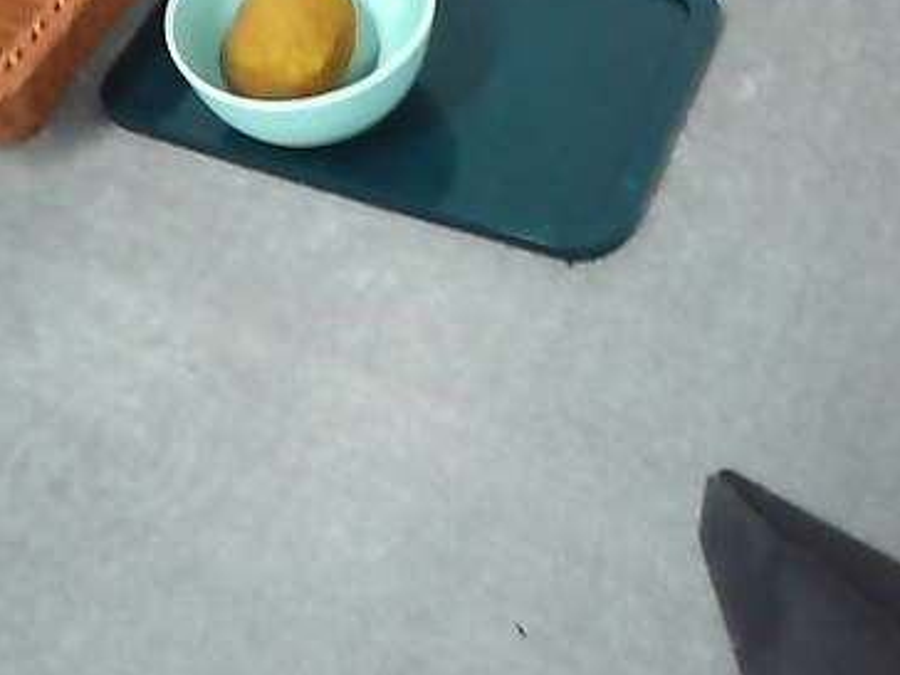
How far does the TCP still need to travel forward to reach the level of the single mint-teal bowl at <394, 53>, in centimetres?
~39.9 centimetres
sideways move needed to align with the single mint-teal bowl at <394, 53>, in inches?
1.8 inches right
